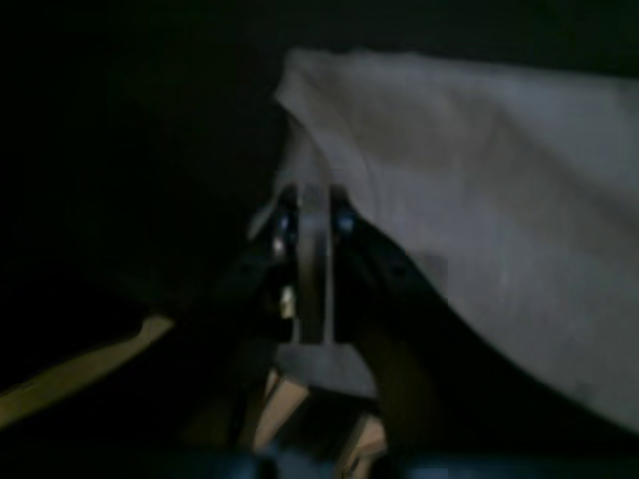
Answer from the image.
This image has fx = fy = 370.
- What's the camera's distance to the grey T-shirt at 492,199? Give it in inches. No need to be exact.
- The grey T-shirt at 492,199 sits about 7in away.
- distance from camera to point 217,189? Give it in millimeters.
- Looks like 253mm.
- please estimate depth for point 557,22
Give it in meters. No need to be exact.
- Estimated at 0.17m.
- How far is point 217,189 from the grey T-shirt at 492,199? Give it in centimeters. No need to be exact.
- Just about 17cm.
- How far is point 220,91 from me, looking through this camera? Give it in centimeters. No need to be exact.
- About 24cm from the camera.
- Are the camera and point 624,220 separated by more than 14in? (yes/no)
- no
